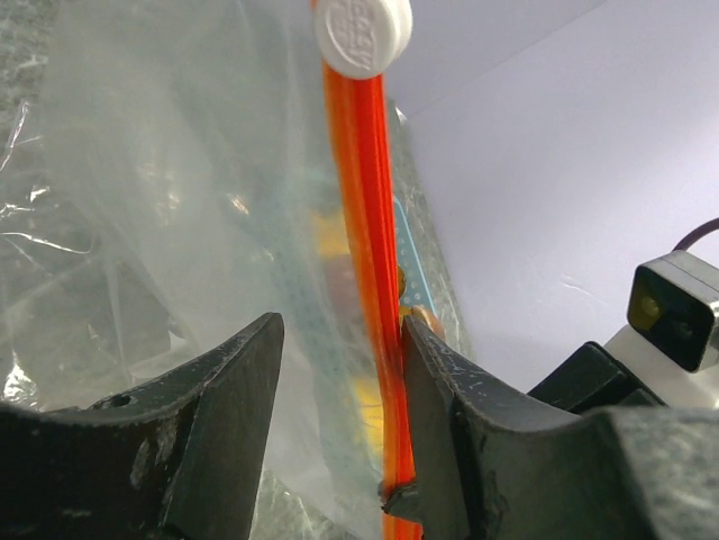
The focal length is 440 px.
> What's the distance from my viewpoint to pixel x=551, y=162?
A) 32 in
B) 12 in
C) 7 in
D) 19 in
A) 32 in
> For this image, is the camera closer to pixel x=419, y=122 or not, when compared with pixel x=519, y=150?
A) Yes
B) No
B) No
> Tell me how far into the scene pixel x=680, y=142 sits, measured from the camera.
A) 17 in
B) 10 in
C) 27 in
C) 27 in
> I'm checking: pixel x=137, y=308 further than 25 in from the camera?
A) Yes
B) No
B) No
